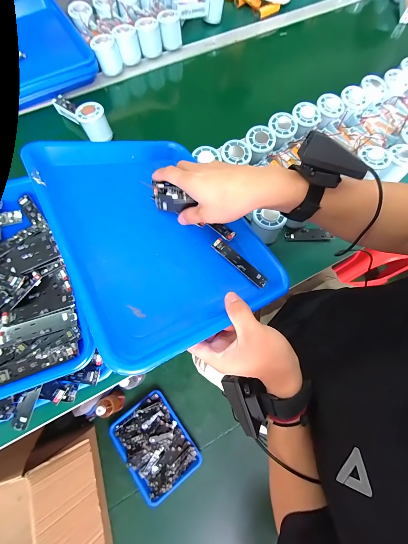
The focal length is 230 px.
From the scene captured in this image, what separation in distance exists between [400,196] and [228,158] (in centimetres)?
27.4

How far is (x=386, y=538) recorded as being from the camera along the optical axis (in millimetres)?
157

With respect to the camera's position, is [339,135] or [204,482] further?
[204,482]

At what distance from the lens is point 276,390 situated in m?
0.262

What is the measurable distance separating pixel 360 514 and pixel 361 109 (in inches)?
25.40

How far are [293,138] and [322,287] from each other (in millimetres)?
322

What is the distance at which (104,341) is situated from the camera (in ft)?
0.697

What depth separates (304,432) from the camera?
0.271 metres

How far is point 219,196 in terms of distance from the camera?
0.275 meters

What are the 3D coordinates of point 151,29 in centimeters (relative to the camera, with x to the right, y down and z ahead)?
(-12.6, -57.8, 55.6)

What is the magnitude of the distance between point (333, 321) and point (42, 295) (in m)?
0.445

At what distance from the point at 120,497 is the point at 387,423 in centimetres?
114.7

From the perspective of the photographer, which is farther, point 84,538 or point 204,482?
point 204,482

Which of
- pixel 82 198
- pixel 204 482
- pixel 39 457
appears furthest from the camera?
pixel 204 482

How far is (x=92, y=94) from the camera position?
586mm

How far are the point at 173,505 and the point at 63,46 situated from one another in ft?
5.318

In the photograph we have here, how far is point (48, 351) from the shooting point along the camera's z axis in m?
0.314

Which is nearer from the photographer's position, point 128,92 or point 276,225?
point 276,225

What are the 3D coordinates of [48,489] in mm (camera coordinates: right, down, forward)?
(-408, 572, 613)

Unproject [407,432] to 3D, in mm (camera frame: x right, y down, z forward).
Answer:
(156, 123, 179)

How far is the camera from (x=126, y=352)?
8.38 inches

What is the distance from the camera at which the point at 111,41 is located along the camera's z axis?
0.538 meters

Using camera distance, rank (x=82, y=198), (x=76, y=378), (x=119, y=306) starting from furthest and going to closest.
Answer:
(x=76, y=378) → (x=82, y=198) → (x=119, y=306)
